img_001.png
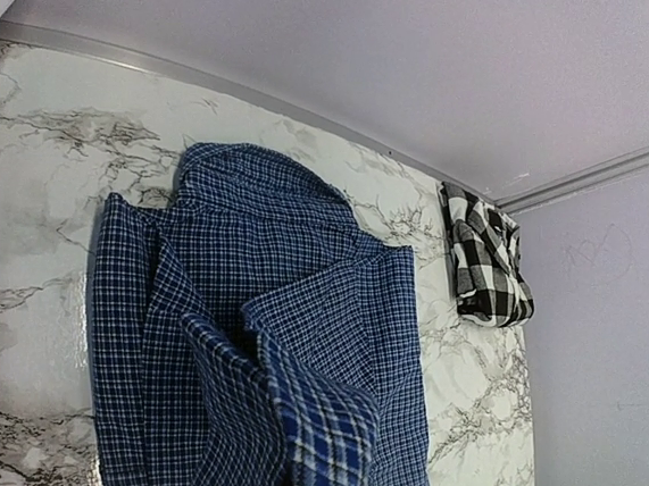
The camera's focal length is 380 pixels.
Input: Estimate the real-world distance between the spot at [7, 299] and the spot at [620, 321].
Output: The spot at [7, 299] and the spot at [620, 321] sit about 85.3 centimetres from each other.
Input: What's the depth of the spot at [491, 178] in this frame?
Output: The spot at [491, 178] is at a depth of 67.1 centimetres.
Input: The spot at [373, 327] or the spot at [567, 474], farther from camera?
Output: Of the spot at [373, 327] and the spot at [567, 474], the one farther from the camera is the spot at [567, 474].
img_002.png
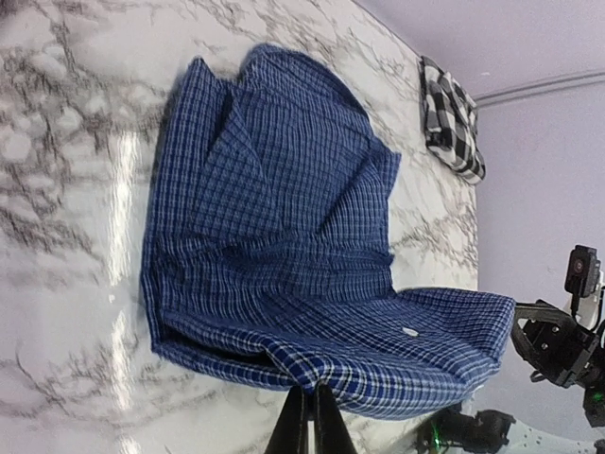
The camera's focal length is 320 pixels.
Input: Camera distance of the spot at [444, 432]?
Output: The range from the camera to the spot at [444, 432] is 51.3 centimetres.
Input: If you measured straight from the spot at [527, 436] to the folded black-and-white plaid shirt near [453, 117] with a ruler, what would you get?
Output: Going straight from the spot at [527, 436] to the folded black-and-white plaid shirt near [453, 117] covers 60.2 centimetres.
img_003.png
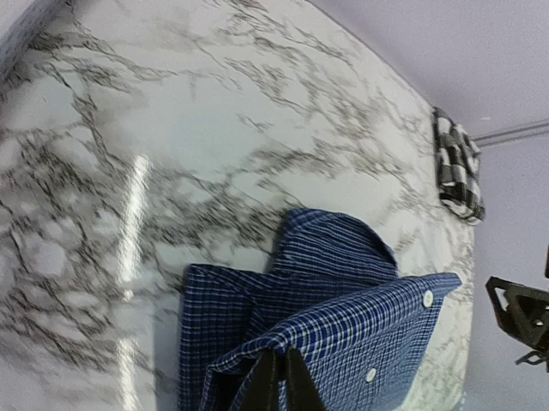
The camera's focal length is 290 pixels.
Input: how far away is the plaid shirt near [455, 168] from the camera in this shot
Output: In this image, the depth of the plaid shirt near [455, 168] is roughly 46.0 centimetres.
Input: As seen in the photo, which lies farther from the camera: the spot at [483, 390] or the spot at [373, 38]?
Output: Between the spot at [483, 390] and the spot at [373, 38], the greater distance from the camera belongs to the spot at [483, 390].
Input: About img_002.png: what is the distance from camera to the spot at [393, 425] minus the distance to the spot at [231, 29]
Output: With the spot at [231, 29] set to zero depth, the spot at [393, 425] sits at 15.4 centimetres.
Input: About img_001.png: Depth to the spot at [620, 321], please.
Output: The distance from the camera to the spot at [620, 321] is 56.2 centimetres.
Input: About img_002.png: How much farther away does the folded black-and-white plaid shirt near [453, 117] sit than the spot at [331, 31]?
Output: Relative to the spot at [331, 31], the folded black-and-white plaid shirt near [453, 117] is further back by 13.5 centimetres.
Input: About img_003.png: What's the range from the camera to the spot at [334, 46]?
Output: The distance from the camera to the spot at [334, 46] comes out to 33.3 centimetres.
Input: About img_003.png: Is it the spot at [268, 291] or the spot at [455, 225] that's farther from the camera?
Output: Between the spot at [455, 225] and the spot at [268, 291], the one that lies farther from the camera is the spot at [455, 225].
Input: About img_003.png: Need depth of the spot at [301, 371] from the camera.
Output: The range from the camera to the spot at [301, 371] is 7.6 centimetres.
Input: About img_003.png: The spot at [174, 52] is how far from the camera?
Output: Along the camera's viewing axis, the spot at [174, 52] is 19.7 centimetres out.
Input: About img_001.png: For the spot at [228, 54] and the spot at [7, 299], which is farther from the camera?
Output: Of the spot at [228, 54] and the spot at [7, 299], the one farther from the camera is the spot at [228, 54].
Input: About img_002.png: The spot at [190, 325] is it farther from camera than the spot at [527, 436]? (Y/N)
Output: N.
